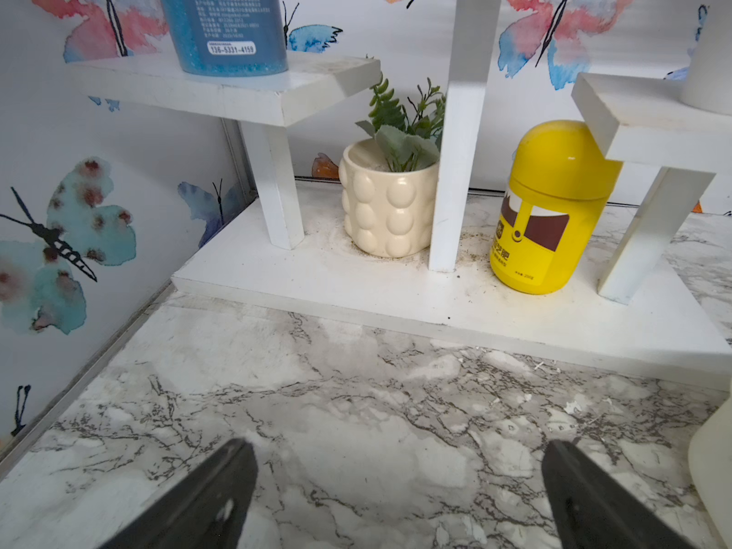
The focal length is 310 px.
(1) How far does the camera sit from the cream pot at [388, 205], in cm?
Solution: 26.2 cm.
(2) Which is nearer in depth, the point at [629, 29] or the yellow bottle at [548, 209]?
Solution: The yellow bottle at [548, 209].
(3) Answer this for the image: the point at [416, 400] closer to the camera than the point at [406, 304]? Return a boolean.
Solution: True
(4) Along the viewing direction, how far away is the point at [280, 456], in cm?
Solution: 19.0 cm.
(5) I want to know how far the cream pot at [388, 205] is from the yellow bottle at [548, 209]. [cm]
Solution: 12.3 cm.
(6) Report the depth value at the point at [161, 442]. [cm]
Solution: 20.1 cm.
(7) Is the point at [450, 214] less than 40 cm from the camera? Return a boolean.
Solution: True
